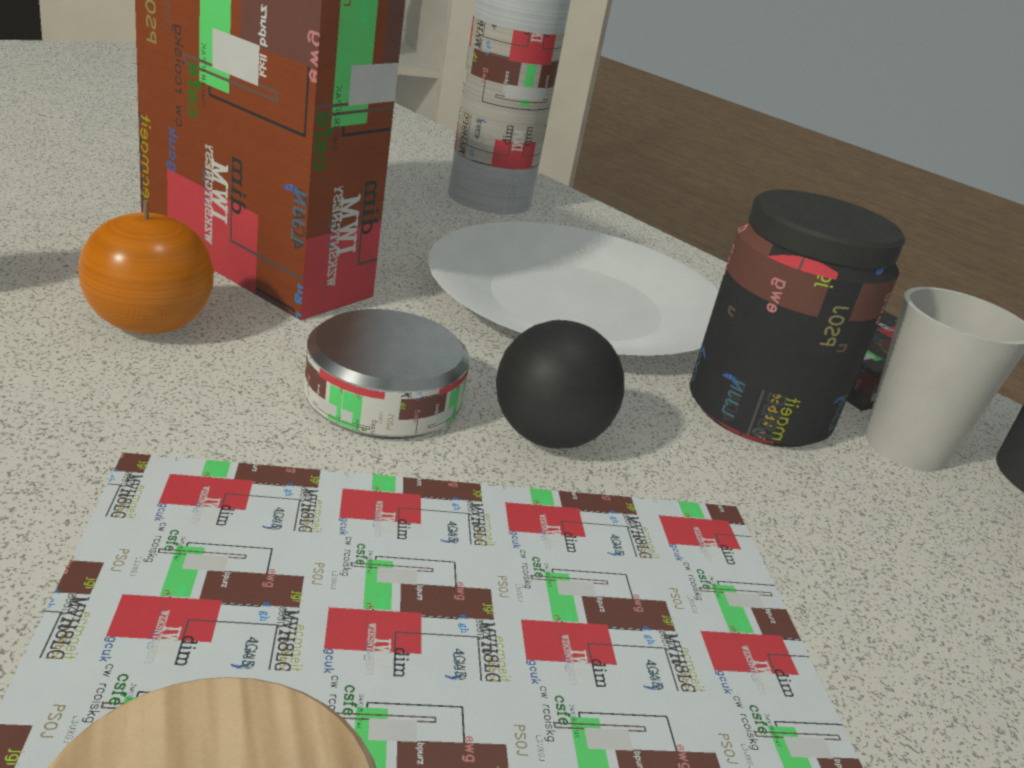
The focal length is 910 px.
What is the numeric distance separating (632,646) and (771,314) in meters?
0.206

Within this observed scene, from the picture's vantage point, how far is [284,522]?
391 millimetres

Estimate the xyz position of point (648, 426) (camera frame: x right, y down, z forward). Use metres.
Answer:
(0.078, 0.024, 0.516)

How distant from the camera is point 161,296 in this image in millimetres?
475

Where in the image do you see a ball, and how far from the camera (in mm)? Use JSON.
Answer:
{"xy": [560, 384], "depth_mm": 437}

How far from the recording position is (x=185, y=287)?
1.582 feet

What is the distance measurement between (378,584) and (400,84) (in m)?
1.756

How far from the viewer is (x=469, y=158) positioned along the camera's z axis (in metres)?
0.767

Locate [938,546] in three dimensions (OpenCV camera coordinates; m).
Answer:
(0.217, 0.083, 0.462)

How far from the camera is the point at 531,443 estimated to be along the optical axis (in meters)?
0.479

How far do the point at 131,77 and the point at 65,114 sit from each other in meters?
0.163

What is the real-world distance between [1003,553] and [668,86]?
5418 mm

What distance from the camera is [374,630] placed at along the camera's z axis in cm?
34.6

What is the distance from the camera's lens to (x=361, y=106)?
1.691 ft

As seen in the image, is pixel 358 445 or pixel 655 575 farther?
pixel 358 445

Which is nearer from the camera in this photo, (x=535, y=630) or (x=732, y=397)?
(x=535, y=630)

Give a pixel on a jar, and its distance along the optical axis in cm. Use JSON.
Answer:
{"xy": [795, 316], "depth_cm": 47.7}

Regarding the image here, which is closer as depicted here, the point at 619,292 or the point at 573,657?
the point at 573,657

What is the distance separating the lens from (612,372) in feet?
1.473
